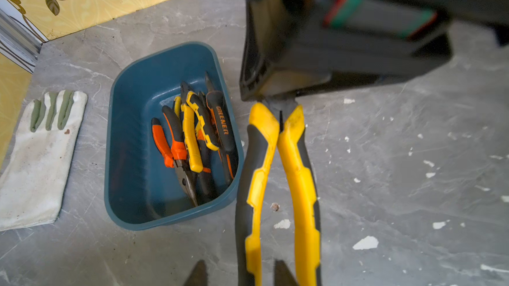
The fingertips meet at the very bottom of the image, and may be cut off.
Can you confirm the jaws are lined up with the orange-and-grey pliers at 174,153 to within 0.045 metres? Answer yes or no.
no
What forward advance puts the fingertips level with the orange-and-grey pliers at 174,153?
0.180 metres
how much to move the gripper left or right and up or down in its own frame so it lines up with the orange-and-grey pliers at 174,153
0.085 metres to the left, 0.024 metres down
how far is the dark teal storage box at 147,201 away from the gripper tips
0.217 metres
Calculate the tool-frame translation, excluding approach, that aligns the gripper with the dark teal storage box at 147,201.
0.126 metres to the left, 0.083 metres down
